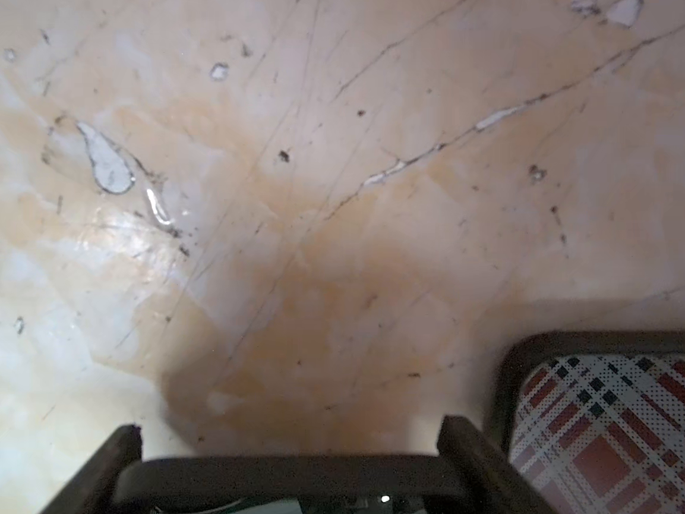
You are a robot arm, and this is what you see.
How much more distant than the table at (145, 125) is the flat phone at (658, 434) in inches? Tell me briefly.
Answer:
by 1.3 inches
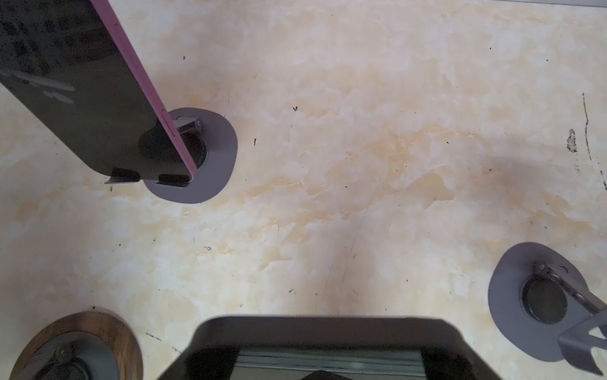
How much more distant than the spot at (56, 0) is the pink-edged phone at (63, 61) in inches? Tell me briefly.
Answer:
by 0.8 inches
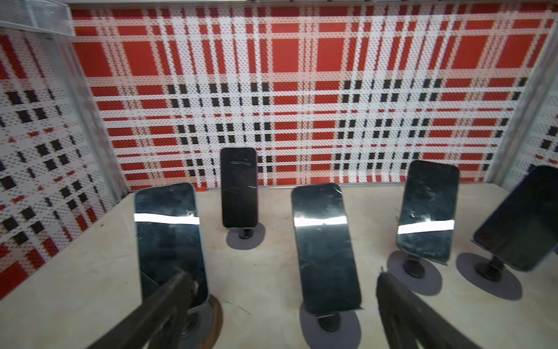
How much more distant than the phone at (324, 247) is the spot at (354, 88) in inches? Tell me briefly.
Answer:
by 11.6 inches
